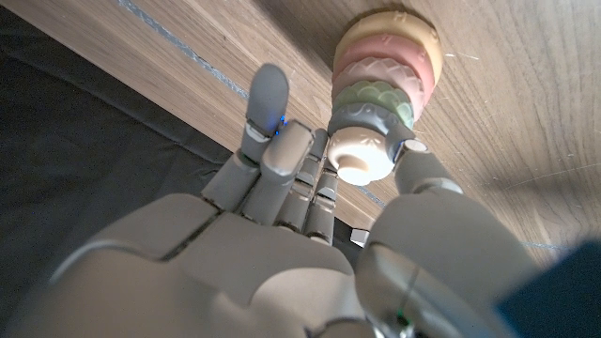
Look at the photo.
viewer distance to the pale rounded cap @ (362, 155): 13.3 centimeters
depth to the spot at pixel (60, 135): 37.0 centimeters
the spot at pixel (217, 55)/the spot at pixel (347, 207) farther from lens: the spot at pixel (347, 207)
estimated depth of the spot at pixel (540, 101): 17.3 centimeters
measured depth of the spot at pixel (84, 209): 37.9 centimeters
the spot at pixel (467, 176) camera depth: 28.9 centimeters
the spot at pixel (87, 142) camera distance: 39.0 centimeters
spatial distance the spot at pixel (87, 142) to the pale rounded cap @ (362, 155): 51.0 centimeters
